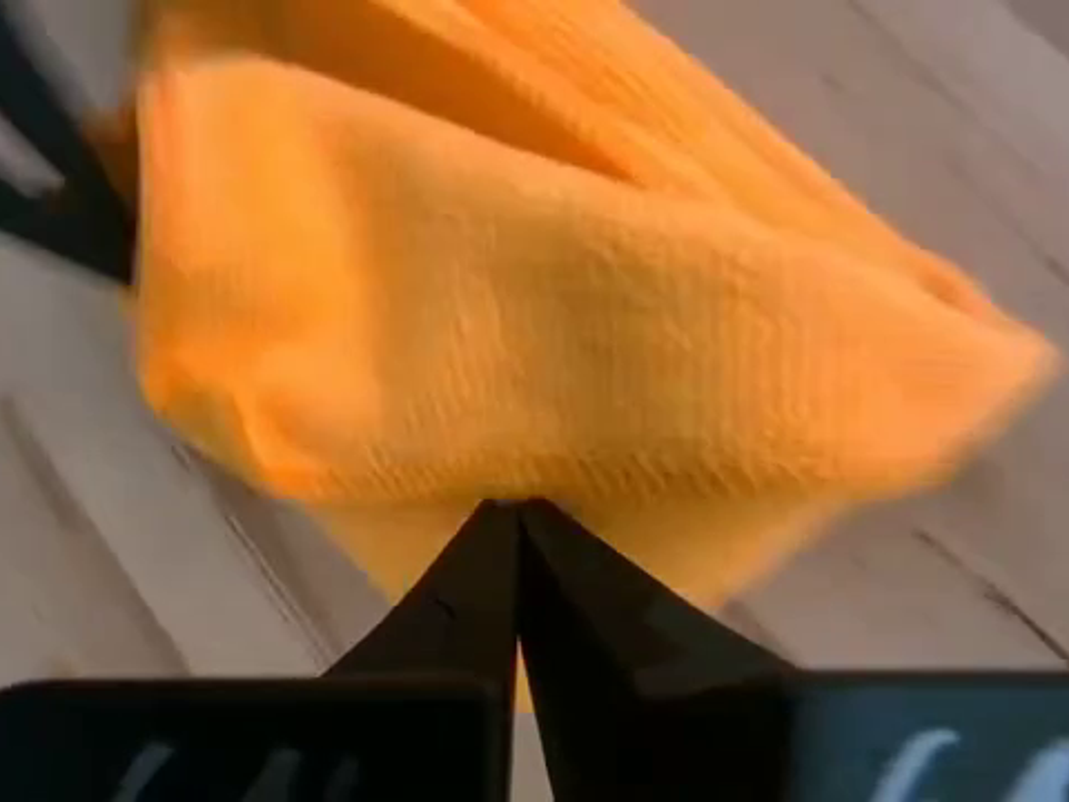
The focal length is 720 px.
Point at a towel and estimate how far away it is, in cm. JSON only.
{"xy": [551, 313], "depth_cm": 11.3}
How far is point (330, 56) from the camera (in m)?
0.135
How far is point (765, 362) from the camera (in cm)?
10.2
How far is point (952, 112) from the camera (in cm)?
10.9
